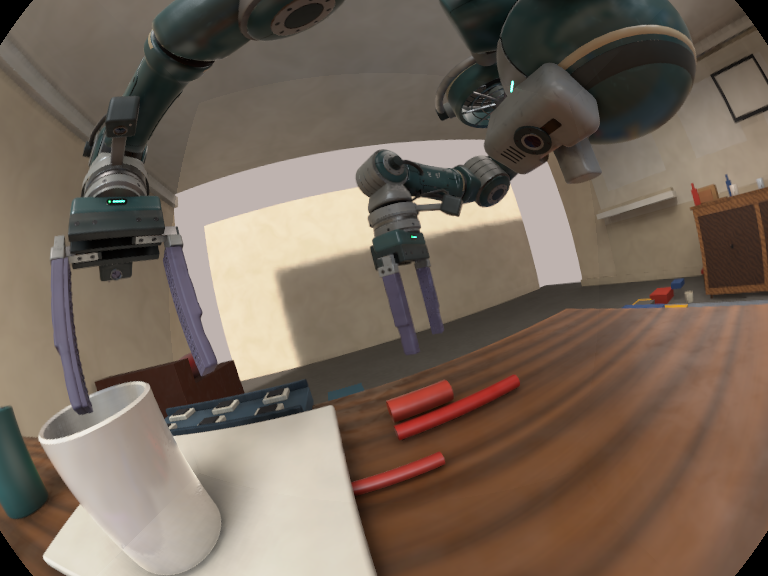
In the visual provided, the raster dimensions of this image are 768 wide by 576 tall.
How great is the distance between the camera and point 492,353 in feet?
1.31

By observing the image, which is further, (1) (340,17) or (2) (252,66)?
(2) (252,66)

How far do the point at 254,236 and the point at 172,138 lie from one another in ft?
8.12

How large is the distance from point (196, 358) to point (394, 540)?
0.17m

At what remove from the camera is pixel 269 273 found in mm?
4150

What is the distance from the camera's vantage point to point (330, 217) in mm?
4418

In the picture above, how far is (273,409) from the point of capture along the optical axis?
29.6 cm

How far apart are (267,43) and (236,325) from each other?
392.1 centimetres

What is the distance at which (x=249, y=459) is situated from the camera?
18.3 cm

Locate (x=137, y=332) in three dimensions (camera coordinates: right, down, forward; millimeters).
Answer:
(-2073, 374, 1621)

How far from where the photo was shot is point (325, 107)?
2.19m

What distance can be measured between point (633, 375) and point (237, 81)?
2.51 meters

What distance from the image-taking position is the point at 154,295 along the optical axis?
2022mm

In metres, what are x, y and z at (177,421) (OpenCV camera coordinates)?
(-0.328, 0.212, 0.311)

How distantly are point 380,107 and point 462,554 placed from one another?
10.083 ft

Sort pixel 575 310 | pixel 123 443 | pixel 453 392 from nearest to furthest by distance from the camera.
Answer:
pixel 123 443 < pixel 453 392 < pixel 575 310

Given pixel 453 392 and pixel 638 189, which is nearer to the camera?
pixel 453 392

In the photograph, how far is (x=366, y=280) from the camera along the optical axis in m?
4.49

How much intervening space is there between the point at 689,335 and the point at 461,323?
168.33 inches

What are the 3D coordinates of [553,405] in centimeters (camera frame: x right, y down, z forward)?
(15.4, 10.7, 20.0)

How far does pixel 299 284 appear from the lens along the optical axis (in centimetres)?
424.9

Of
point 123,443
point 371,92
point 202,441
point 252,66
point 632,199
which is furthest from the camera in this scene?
point 632,199
